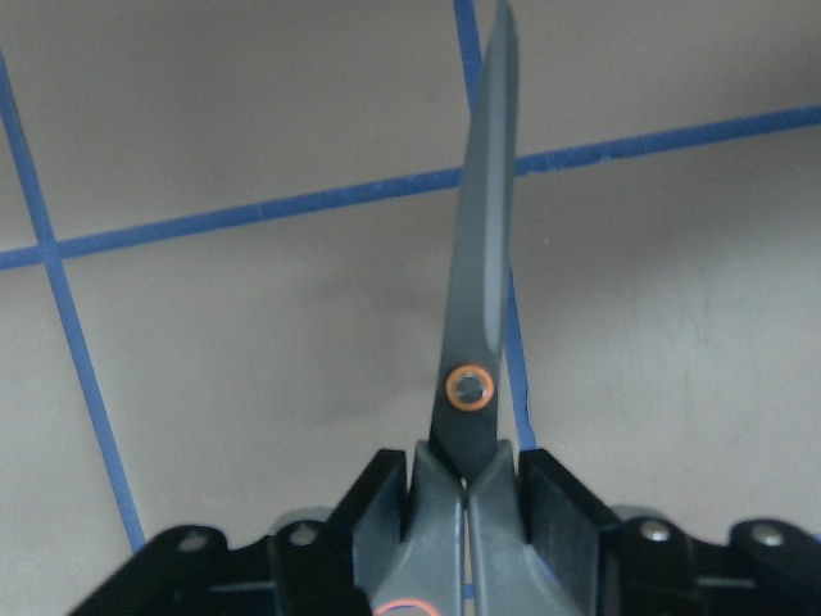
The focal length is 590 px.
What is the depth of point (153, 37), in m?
0.30
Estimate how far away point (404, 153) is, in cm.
31.0
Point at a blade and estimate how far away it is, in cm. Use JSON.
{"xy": [463, 435], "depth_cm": 13.8}
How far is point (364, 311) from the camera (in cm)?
32.5
